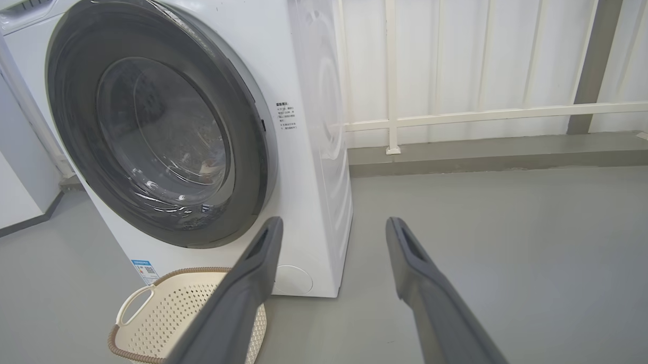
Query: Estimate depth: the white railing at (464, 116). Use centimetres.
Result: About 111.9cm from the camera.
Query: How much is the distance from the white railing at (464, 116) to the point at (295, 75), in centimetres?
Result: About 97.7cm, straight-line.
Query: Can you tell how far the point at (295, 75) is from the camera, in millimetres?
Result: That's 397mm.
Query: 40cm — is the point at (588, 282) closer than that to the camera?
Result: No.
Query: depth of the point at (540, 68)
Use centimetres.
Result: 101.4cm or so.
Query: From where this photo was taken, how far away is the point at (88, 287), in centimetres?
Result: Looks like 79.8cm.
